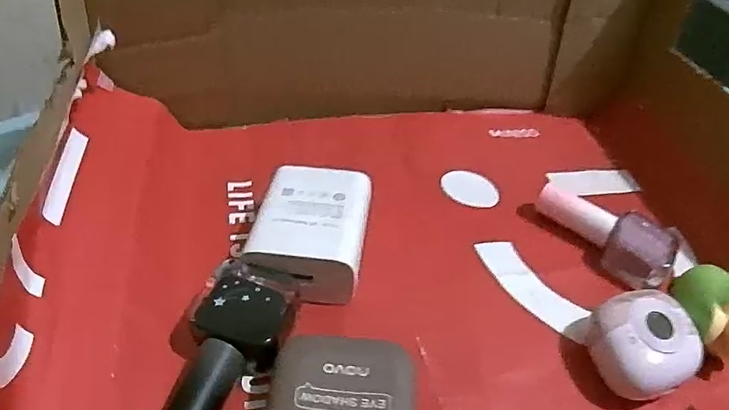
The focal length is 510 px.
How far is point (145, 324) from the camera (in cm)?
17.9
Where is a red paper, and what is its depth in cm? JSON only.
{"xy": [507, 393], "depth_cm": 18.2}
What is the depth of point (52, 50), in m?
1.036
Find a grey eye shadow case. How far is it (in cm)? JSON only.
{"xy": [341, 397], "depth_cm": 15.7}
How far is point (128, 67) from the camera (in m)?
0.240
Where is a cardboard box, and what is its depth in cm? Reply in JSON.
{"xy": [244, 12], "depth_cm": 23.8}
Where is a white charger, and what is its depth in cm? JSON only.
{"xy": [309, 229], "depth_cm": 19.7}
